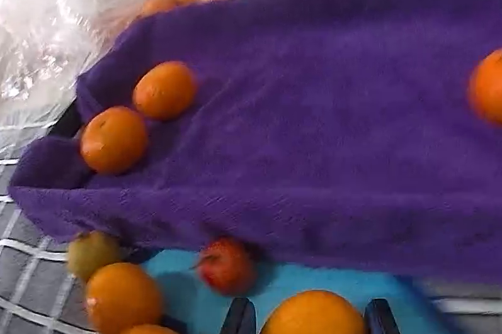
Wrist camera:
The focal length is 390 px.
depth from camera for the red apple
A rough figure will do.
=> 0.15 m
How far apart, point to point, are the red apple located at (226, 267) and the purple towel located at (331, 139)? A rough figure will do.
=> 0.09 m
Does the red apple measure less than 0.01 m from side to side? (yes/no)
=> No
